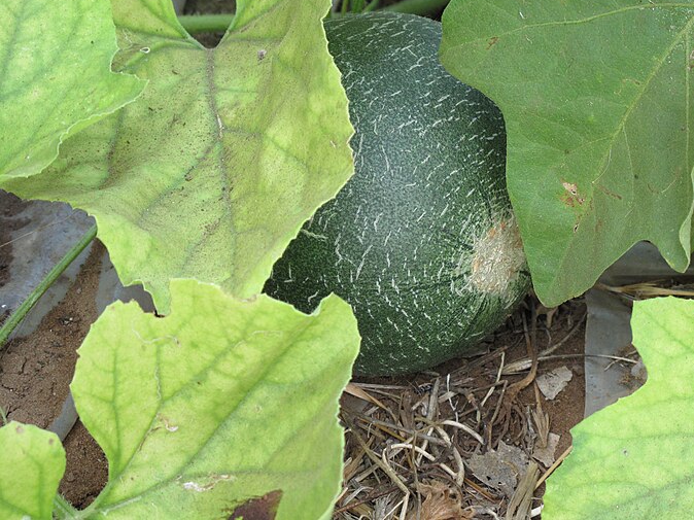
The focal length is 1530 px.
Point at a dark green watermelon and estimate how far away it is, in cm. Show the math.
Location: (410, 204)
Edges: (404, 15), (416, 368)
Size in the image = sqrt((416 - 404)^2 + (368 - 15)^2) = 353 px
Real size: about 16.0 cm
Depth = focal length * real size / size in the image = 1530 * 16.0 / 353 = 69.3 cm
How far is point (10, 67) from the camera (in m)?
0.628
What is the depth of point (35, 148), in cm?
60.9
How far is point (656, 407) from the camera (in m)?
0.617
